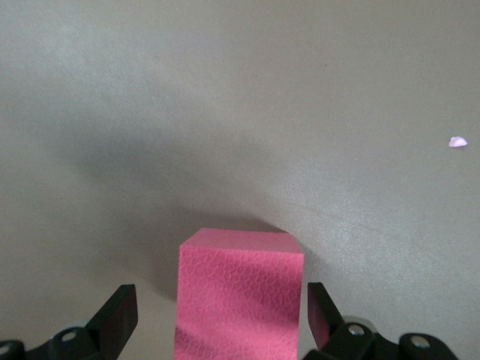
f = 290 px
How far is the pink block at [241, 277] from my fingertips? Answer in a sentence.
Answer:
The pink block at [241, 277] lies roughly 1.3 in from the fingertips.
